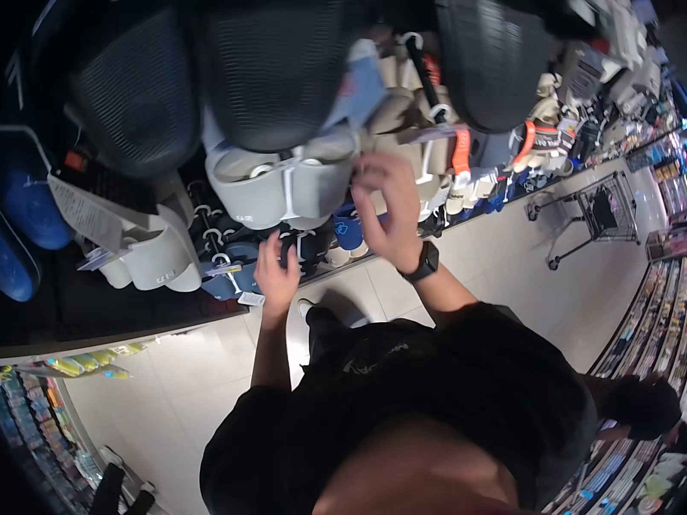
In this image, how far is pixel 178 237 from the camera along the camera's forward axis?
0.325 metres

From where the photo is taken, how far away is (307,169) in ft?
1.113

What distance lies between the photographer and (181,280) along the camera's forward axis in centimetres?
45.4

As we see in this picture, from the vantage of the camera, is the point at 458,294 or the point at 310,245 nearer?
the point at 458,294

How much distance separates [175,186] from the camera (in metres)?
0.340

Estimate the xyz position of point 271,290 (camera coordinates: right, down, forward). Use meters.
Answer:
(-0.130, 0.060, 0.460)

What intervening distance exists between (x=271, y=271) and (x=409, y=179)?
0.282 meters

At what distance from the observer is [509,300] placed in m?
1.794

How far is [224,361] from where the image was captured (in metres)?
1.359

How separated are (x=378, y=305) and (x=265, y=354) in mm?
1142

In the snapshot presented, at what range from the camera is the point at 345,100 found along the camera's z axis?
16.6cm

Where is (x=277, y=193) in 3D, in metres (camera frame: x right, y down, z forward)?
(-0.095, -0.090, 0.358)

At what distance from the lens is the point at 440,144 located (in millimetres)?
406

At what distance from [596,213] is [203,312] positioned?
237.0cm

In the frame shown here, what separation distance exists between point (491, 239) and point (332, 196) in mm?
1715

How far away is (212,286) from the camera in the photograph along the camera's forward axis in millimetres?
649

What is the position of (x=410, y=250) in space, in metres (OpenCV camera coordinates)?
(0.084, -0.009, 0.321)

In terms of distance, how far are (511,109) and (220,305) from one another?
1.162 meters

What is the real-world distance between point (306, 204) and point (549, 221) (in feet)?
7.267
